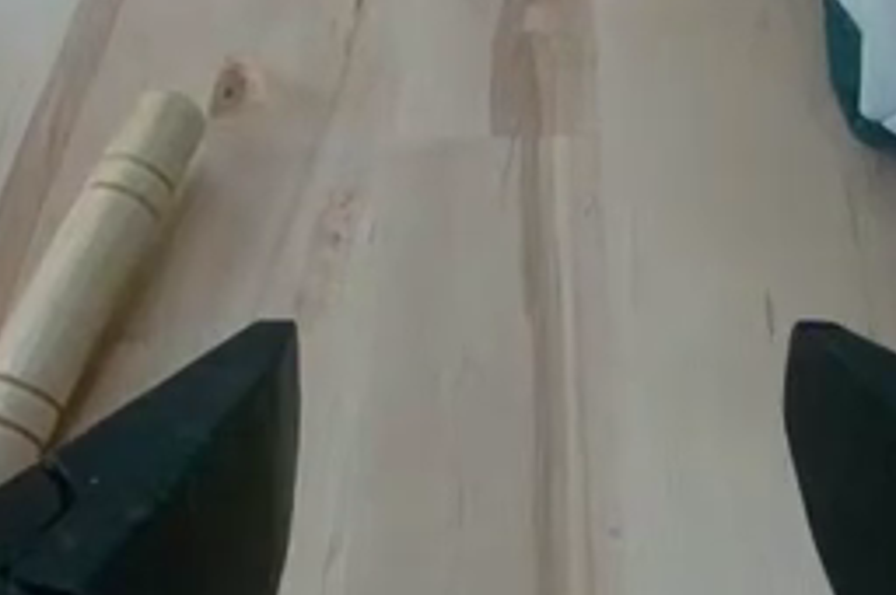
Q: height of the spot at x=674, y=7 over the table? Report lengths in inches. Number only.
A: 0.0
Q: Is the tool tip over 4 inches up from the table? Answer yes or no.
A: no
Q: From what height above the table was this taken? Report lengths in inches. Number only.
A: 6.9
